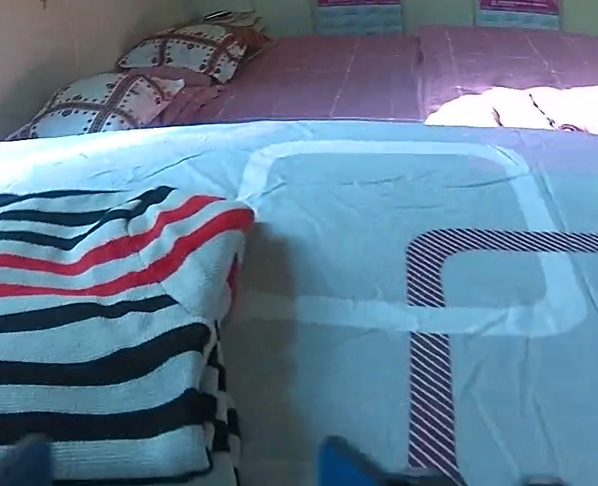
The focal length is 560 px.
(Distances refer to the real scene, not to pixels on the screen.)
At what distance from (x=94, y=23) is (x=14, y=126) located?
1.855ft

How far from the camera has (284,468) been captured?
0.245 m

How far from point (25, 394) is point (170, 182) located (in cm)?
29.4

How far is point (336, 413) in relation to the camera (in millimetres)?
271

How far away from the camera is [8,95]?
52.27 inches

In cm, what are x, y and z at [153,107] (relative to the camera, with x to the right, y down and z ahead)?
(-34.8, -34.2, 133.6)

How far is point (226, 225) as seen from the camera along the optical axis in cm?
35.1

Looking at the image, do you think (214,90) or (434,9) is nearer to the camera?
(214,90)

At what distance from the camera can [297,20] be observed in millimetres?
2566

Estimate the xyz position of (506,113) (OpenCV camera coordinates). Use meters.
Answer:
(0.469, -0.293, 1.184)

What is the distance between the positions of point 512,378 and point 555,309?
0.216 feet

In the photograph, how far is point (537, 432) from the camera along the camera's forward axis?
246 mm

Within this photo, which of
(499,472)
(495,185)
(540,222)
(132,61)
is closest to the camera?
(499,472)

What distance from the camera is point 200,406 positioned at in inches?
8.90

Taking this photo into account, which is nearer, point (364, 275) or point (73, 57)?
point (364, 275)

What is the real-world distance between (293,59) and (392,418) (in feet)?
5.746

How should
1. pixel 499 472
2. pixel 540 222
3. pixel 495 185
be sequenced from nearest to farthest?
pixel 499 472 → pixel 540 222 → pixel 495 185

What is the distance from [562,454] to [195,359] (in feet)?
0.590

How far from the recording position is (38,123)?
122.4 centimetres

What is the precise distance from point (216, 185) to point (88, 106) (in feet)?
2.910

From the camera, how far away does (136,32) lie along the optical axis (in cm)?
198.4

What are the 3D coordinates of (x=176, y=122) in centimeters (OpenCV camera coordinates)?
(-31.2, -32.2, 144.1)

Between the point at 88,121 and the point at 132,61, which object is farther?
the point at 132,61
